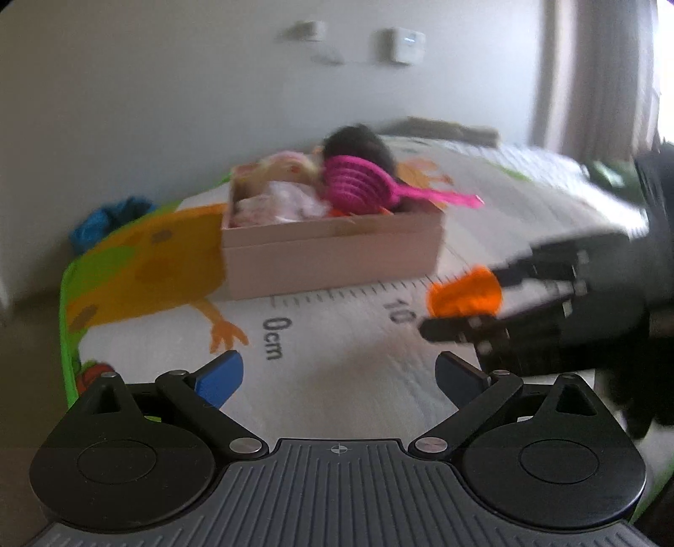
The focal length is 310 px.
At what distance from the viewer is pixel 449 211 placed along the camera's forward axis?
1.484ft

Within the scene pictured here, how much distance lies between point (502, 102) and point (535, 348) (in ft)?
5.775

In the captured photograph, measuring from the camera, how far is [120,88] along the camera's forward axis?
717 mm

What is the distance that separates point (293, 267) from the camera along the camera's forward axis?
0.259 m

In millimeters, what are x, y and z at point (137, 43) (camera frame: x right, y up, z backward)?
(-665, 768, -653)

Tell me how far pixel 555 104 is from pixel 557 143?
0.998ft

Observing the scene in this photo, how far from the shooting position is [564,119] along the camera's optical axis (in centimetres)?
155.7

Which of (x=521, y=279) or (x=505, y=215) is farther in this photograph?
(x=505, y=215)

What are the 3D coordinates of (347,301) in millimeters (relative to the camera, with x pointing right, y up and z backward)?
(6, -21, -266)

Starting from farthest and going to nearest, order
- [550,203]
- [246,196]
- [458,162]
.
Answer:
1. [458,162]
2. [550,203]
3. [246,196]

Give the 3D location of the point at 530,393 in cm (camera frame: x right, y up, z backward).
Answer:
(5.8, -3.5, -7.9)

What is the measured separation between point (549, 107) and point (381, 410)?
214.1 cm

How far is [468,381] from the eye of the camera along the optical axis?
9.8 cm

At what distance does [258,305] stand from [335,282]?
0.228ft

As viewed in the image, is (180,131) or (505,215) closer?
(505,215)

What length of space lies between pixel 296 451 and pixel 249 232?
7.70 inches

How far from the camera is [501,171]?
1.923ft

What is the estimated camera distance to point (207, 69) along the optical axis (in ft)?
2.701

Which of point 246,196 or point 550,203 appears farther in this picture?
point 550,203

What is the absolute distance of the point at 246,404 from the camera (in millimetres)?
180

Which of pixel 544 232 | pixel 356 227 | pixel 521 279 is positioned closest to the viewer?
pixel 521 279

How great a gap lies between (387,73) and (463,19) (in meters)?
0.542

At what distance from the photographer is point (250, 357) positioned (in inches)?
8.36
